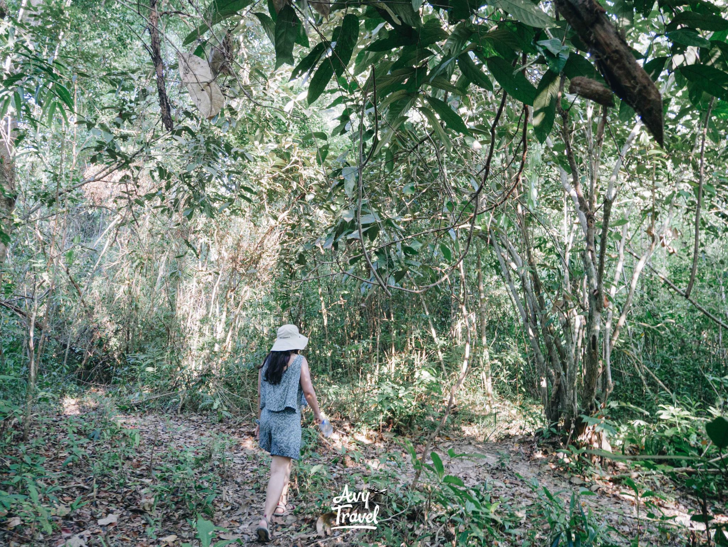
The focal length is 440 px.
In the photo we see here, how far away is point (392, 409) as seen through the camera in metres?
4.95

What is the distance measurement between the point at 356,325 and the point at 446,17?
4.65m

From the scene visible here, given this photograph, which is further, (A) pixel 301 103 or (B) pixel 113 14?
(B) pixel 113 14

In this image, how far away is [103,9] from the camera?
204 inches

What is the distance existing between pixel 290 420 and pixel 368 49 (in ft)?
8.12

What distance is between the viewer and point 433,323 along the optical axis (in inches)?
247

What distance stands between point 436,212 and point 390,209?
2.73 ft

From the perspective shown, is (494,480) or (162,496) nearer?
(162,496)

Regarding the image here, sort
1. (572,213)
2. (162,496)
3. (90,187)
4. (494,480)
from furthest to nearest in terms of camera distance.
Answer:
(90,187) > (572,213) > (494,480) > (162,496)

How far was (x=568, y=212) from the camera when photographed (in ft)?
16.3

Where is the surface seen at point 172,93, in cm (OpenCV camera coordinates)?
(-196, -184, 449)

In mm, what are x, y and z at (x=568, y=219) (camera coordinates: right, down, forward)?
(2482, -648, 5312)

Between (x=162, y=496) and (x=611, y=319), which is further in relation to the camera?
(x=611, y=319)

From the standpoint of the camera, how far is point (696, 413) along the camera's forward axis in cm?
444

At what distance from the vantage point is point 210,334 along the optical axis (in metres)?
5.75

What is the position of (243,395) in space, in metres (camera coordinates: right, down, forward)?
(-1.47, 1.49, 5.35)

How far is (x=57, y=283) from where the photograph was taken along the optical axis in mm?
5742

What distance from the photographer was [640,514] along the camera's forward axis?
2.90 meters

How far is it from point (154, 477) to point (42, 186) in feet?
15.1

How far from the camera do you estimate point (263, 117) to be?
11.1 ft

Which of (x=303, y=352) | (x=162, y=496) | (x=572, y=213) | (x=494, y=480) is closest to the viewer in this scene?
(x=162, y=496)

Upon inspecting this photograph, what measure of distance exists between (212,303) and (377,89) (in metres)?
5.08

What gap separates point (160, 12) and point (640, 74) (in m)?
3.04
